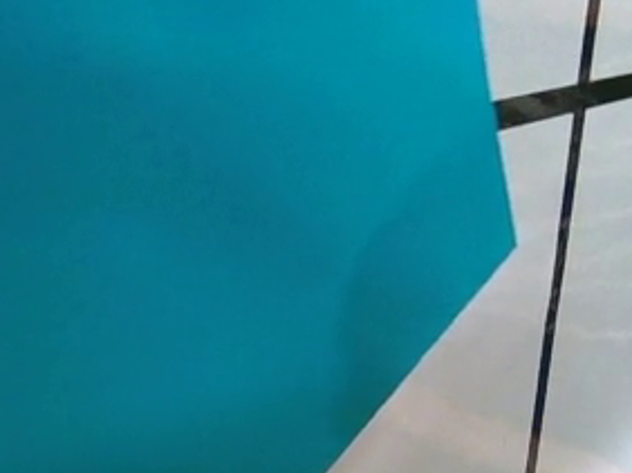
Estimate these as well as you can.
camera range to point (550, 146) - 5.2 in
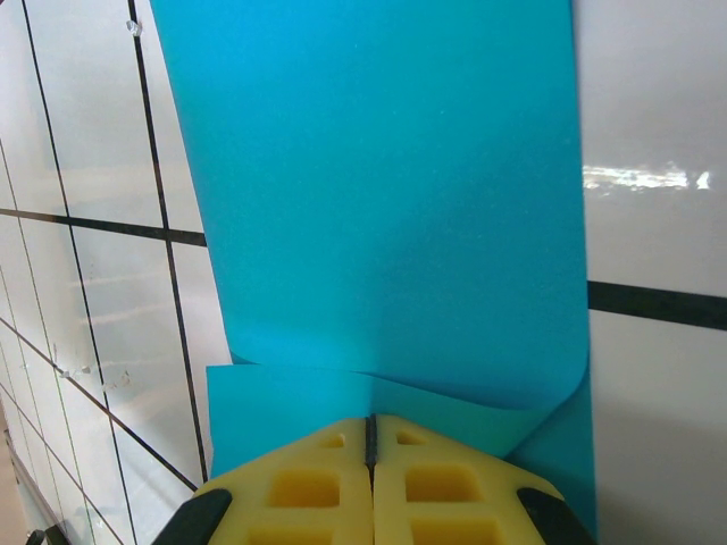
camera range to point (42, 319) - 11.3 in
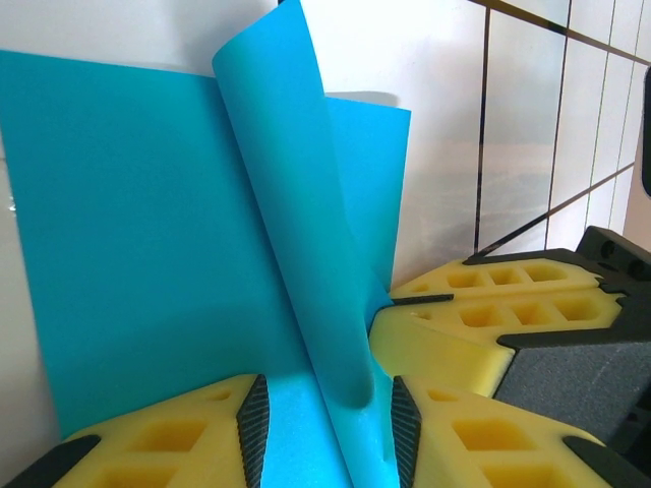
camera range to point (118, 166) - 2.6 in
